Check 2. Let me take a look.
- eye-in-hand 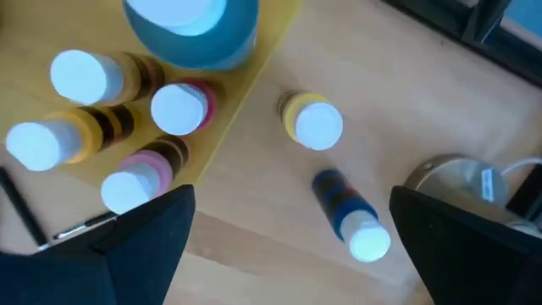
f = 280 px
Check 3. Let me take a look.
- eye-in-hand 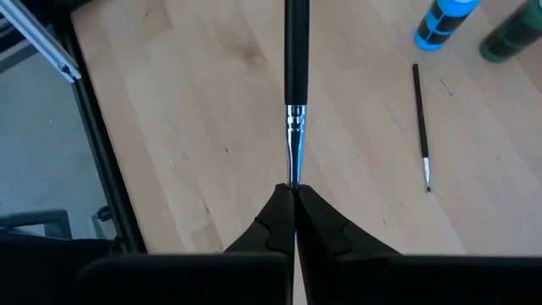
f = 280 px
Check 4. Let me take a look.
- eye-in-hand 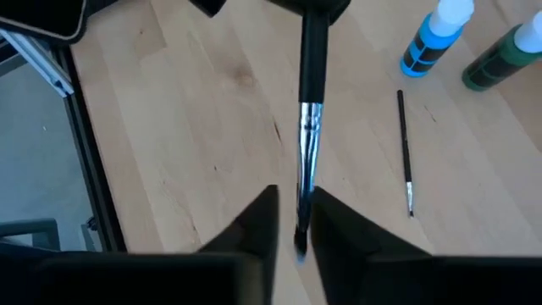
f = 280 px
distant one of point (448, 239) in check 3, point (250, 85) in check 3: Point (250, 85) in check 3.
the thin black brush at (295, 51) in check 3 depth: 8.2 cm.
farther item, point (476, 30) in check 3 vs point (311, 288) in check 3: Point (476, 30) in check 3.
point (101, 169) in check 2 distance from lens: 25.3 cm.
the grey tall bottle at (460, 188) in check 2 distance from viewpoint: 25.9 cm.
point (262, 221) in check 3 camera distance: 7.5 cm.
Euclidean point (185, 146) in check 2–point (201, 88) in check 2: 8.8 cm.
